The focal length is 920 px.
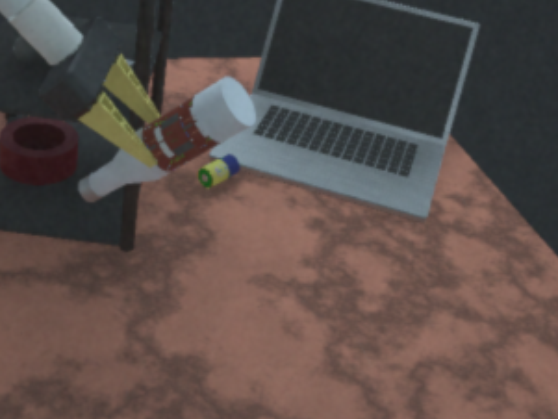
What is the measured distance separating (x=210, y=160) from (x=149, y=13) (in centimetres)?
43.5

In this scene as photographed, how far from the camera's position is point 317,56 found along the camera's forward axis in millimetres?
1613

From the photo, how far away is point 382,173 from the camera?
1.48 m

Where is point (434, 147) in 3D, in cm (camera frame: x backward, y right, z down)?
(-157.7, 26.5, -10.6)

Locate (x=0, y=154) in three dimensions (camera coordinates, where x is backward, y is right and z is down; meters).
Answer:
(-1.325, -0.403, -0.079)

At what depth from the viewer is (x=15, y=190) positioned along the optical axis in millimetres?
1305

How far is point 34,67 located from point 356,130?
588 millimetres

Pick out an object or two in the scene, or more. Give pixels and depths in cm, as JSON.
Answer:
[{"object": "bottle", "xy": [178, 138], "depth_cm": 99.6}, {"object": "laptop", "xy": [355, 99], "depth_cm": 160.7}, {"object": "battery", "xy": [217, 171], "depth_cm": 138.5}]

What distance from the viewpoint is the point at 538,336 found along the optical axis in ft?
4.05

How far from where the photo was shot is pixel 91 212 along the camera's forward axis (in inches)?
50.82

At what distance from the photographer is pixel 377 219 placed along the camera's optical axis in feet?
4.58

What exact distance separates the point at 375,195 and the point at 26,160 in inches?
20.62

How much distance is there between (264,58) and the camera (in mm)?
1630

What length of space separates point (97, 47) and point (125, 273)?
0.35m

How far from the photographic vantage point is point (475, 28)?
61.68 inches
